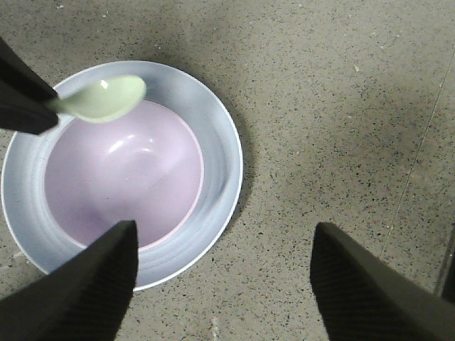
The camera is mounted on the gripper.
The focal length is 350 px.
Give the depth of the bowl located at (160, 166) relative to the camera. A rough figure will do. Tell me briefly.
It's about 35 cm away.
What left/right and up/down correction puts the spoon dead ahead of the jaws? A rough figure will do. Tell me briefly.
8 cm left and 2 cm up.
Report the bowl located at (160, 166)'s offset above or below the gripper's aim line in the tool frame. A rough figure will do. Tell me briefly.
The gripper should go 6 cm down.
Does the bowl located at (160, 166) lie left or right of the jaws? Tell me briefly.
Left, judging by the image.
